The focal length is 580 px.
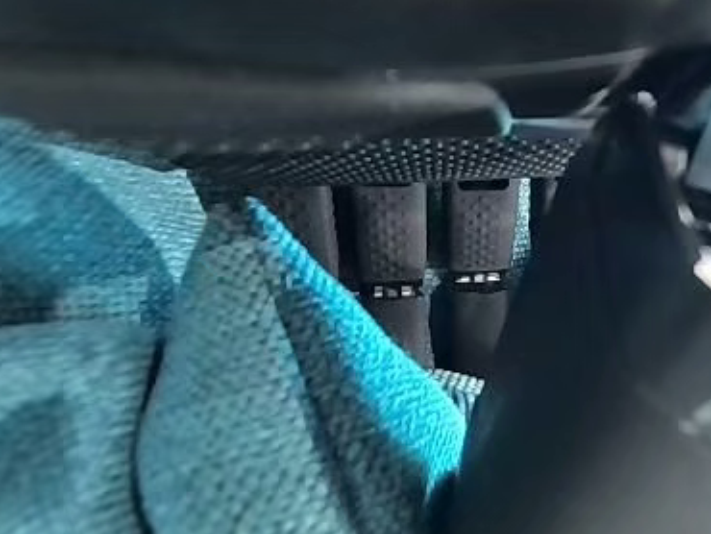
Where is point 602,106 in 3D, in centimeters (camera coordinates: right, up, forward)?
(3.1, 2.0, 6.8)

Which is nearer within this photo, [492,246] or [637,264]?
[637,264]

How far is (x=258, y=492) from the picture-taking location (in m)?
0.071

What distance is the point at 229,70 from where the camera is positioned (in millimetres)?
64

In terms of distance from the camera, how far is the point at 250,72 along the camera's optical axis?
0.208 feet

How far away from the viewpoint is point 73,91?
0.217 ft

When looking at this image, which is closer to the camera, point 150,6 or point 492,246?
point 150,6

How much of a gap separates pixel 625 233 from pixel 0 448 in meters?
0.077

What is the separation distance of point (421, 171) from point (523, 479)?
43 mm

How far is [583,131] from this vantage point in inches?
3.03

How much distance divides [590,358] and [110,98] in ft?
0.193

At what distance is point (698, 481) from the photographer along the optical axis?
0.185 ft

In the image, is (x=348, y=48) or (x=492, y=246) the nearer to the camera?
(x=348, y=48)

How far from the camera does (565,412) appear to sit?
0.065 metres

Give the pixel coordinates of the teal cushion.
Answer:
(50, 410)

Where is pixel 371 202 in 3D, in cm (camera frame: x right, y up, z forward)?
(0.3, 1.2, 11.1)

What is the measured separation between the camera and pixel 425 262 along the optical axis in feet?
0.397

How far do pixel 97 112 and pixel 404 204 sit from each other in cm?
5.6
